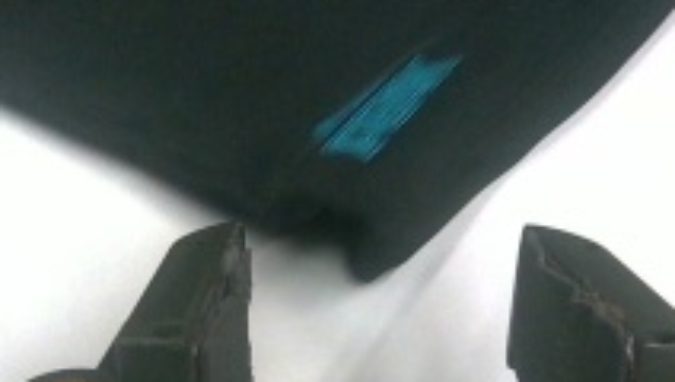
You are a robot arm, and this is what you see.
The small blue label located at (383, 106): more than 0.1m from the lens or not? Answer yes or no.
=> Yes.
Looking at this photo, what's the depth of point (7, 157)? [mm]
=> 152mm.
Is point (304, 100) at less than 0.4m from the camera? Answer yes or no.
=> Yes.
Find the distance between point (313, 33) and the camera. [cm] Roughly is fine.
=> 17cm.
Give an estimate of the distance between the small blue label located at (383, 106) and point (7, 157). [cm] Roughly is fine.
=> 8cm.
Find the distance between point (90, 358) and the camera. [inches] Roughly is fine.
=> 5in.
